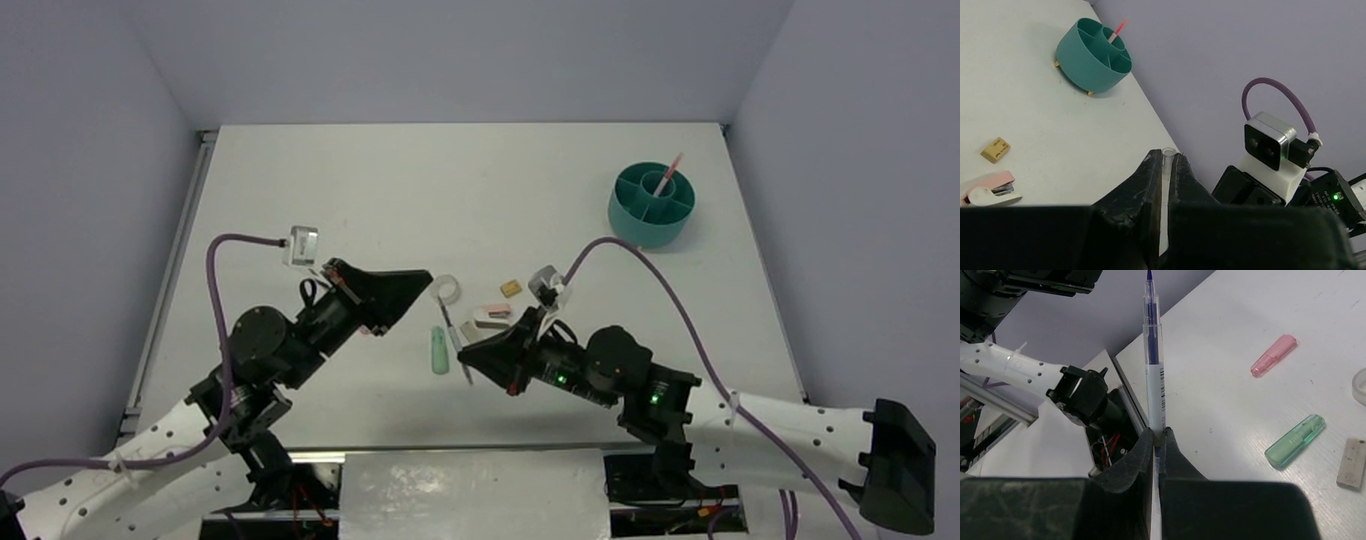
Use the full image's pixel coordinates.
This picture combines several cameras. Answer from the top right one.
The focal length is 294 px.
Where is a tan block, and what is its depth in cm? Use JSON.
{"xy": [995, 149], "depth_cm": 39.6}
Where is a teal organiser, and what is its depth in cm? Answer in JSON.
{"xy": [1095, 58], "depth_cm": 55.7}
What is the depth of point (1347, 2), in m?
0.638
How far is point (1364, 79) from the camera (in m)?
0.644
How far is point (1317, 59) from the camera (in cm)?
67.9
